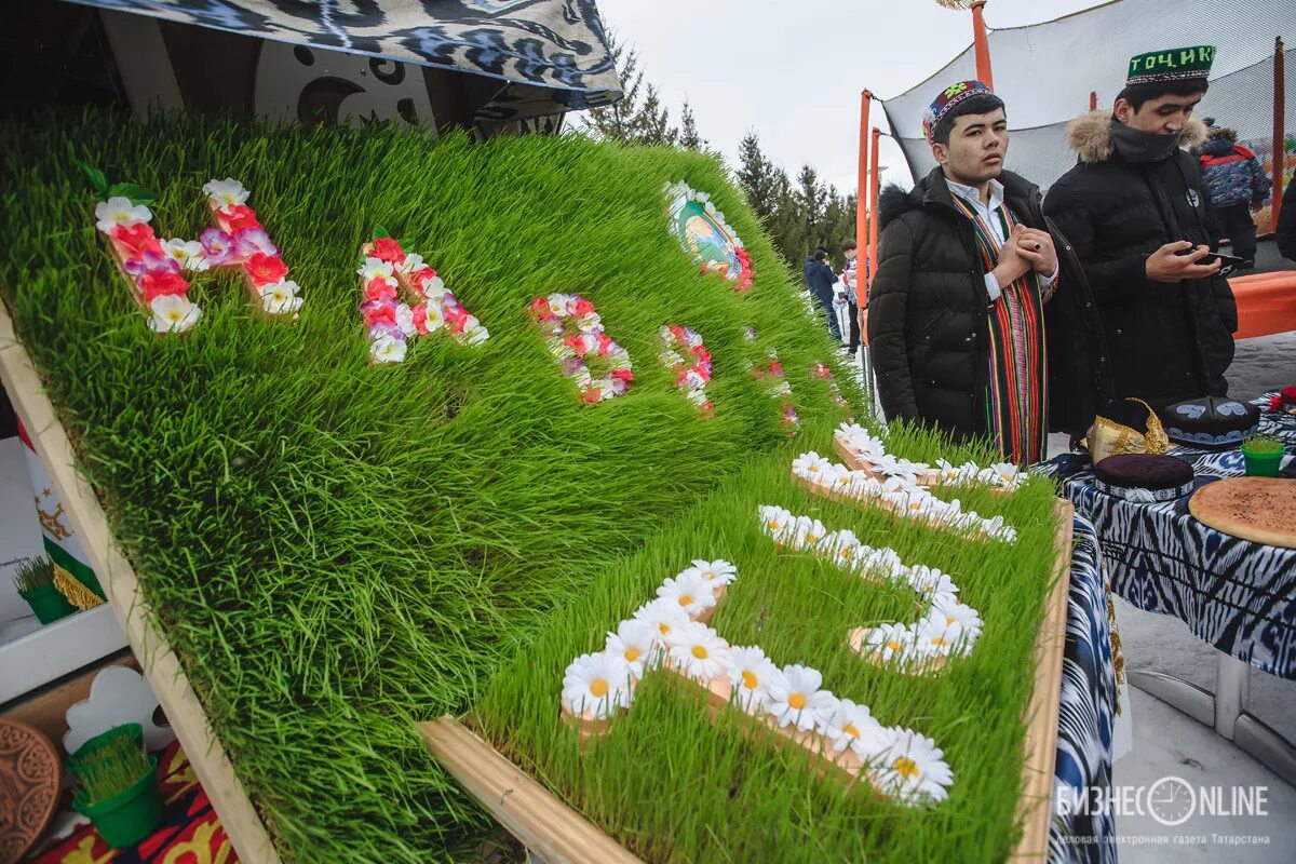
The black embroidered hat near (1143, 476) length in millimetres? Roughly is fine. 175 mm
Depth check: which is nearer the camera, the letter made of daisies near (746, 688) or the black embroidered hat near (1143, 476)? The letter made of daisies
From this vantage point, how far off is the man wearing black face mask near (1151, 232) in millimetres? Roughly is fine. 1695 mm
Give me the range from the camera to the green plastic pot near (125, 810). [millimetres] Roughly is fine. 804 mm
